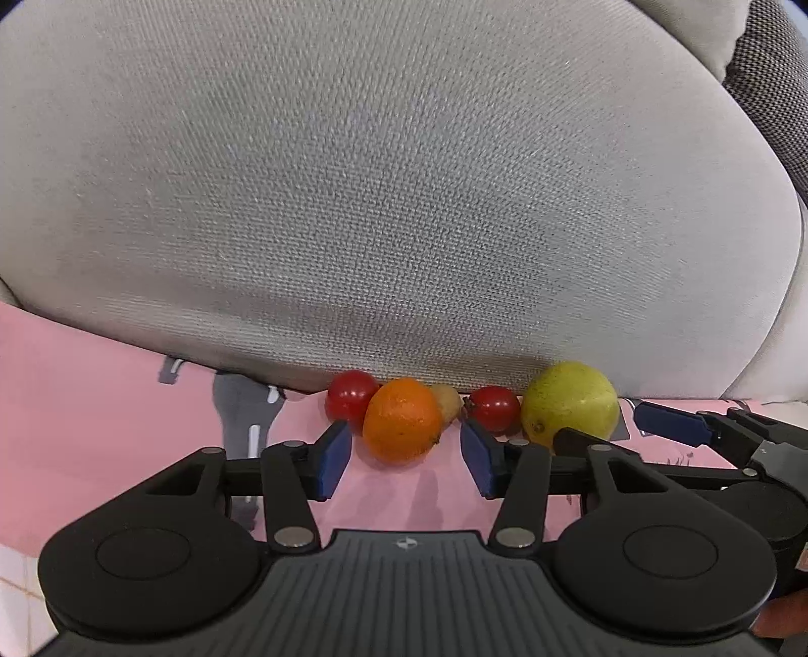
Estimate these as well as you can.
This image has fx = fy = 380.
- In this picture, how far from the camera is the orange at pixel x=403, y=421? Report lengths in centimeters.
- 18.4cm
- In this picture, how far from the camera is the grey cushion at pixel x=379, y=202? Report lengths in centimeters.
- 16.7cm
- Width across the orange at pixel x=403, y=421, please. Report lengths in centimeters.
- 4.3cm
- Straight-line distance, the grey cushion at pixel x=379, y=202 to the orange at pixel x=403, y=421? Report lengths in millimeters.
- 105mm
